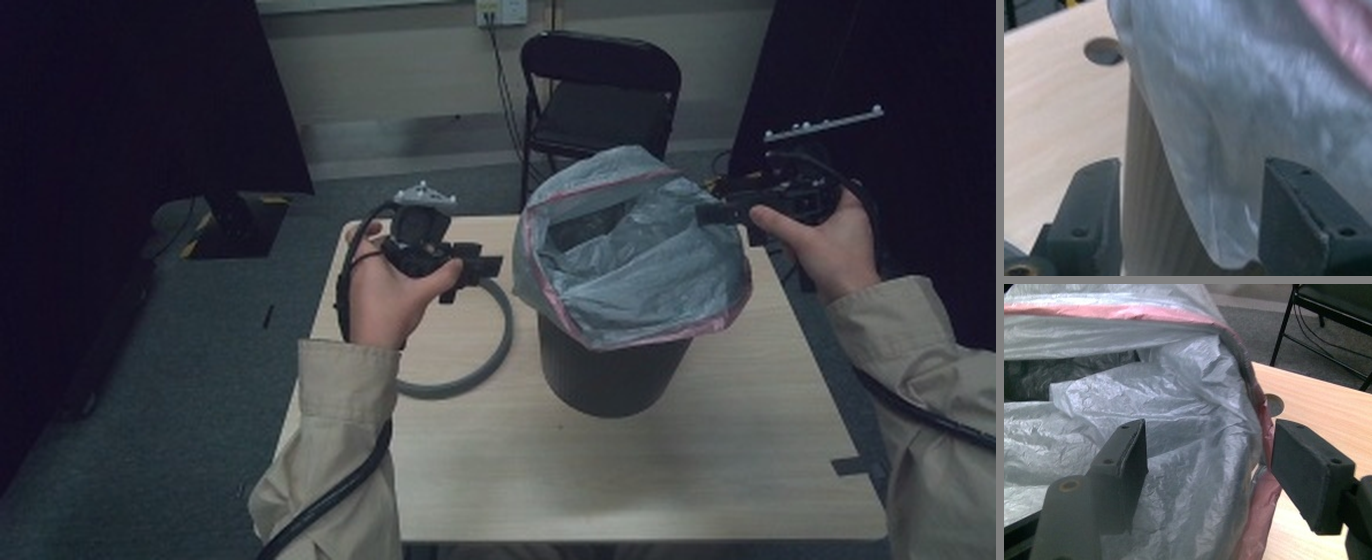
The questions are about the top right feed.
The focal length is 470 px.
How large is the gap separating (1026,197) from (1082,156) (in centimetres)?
6.6

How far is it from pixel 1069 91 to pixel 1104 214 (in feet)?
1.362

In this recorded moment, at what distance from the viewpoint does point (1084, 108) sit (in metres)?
0.464

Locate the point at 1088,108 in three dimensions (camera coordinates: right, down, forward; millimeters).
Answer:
(-100, -29, 465)

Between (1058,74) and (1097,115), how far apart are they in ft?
0.227

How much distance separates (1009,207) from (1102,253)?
33.5 centimetres

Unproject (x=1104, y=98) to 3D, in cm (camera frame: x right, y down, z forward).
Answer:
(-8.7, -4.1, 47.8)

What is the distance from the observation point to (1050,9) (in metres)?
1.576

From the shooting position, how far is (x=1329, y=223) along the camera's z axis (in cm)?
7.9

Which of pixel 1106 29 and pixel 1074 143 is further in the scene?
pixel 1106 29

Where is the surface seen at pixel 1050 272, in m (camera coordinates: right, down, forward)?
(-0.020, 0.019, 0.064)

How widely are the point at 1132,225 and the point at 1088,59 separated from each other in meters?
0.281

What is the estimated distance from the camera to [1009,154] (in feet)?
1.342

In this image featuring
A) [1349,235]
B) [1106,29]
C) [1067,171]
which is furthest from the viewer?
[1106,29]

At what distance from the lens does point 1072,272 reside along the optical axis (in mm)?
69

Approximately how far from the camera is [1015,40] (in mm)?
509

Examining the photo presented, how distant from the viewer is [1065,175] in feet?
1.337

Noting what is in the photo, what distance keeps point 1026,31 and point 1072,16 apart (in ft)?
0.198

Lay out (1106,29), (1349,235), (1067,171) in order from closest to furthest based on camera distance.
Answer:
1. (1349,235)
2. (1067,171)
3. (1106,29)

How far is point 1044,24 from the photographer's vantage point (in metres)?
0.535

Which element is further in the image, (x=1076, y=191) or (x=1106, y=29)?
(x=1106, y=29)

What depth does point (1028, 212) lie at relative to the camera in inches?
14.83

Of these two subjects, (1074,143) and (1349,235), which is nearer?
(1349,235)
